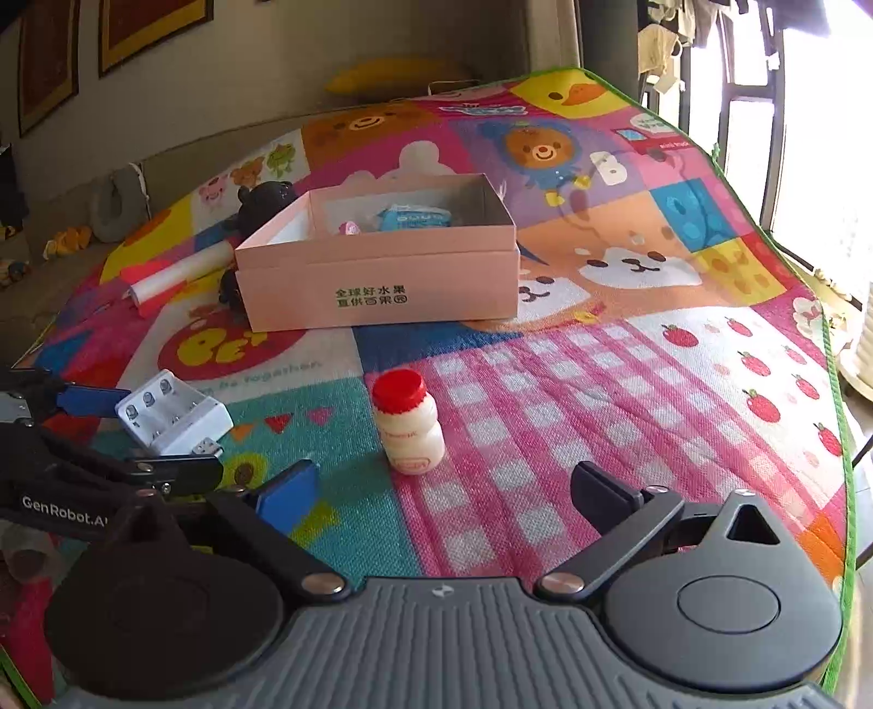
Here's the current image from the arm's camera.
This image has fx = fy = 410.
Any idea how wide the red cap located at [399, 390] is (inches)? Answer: 0.8
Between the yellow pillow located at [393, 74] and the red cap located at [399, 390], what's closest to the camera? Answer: red cap
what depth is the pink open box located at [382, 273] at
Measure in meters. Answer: 0.262
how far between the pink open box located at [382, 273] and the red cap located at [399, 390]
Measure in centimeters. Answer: 12.8
